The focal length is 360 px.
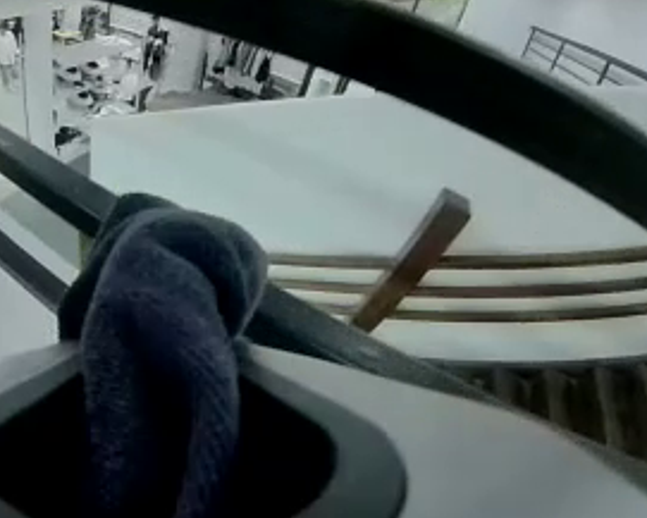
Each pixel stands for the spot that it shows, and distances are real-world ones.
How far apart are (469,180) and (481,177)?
0.052 meters

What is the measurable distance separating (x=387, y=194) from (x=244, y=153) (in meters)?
0.747

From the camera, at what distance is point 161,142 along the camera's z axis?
6.280 feet

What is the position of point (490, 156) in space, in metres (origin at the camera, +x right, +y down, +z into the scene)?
(0.733, -0.399, 1.591)

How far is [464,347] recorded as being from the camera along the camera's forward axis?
216.4 centimetres

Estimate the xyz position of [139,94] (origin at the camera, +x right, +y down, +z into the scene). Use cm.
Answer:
(-293.6, -274.3, 506.0)

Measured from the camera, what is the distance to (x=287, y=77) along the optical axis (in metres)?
7.637

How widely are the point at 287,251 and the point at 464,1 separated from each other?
6.877 m

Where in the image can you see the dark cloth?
(163, 330)

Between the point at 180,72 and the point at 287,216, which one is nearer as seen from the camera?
the point at 287,216

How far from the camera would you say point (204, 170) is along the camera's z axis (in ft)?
6.426

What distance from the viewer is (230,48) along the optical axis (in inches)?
268.52

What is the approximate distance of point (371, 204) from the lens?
72.39 inches

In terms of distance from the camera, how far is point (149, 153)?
6.524 feet

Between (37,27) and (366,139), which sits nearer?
(366,139)

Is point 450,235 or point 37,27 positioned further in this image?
point 37,27

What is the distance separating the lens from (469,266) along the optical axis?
1.873 metres

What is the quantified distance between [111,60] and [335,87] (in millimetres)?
5003
